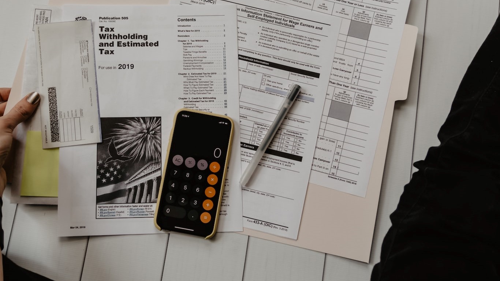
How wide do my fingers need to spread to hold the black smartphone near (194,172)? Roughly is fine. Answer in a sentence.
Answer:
That'd be about 3 inches.
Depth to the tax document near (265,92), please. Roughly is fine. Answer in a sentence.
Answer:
I'd say 23 inches.
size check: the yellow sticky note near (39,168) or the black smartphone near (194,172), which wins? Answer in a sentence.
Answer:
bigger is the black smartphone
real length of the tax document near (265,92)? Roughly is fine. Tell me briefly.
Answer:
Best guess, 11 inches.
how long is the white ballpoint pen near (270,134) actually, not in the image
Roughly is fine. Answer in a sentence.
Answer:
It measures roughly 5 inches.
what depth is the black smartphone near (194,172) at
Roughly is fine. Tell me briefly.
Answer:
Looks like 22 inches.
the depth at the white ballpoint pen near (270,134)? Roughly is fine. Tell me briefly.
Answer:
23 inches, roughly.
